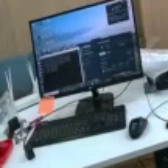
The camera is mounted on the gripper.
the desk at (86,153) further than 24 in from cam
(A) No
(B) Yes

B

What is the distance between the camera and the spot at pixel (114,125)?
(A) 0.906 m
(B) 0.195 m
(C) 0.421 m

A

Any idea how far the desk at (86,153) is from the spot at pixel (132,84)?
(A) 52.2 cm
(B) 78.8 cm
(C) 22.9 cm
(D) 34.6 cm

A

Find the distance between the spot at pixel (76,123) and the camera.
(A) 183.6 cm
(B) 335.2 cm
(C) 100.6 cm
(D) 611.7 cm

C

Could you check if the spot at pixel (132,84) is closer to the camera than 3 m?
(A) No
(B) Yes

B

